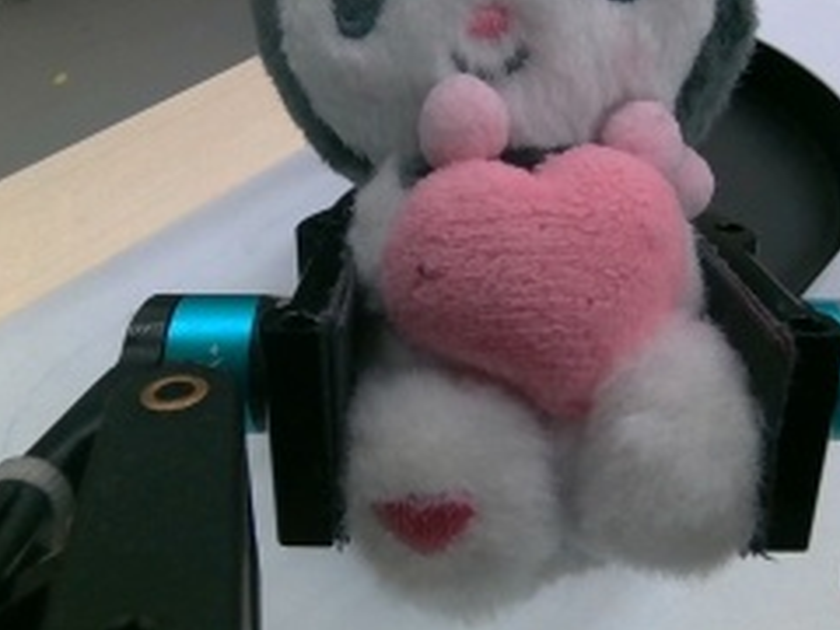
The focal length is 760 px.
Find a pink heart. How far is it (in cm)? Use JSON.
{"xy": [533, 257], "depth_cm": 6.0}
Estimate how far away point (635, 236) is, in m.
0.063
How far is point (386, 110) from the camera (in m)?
0.070
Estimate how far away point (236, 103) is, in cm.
40.0
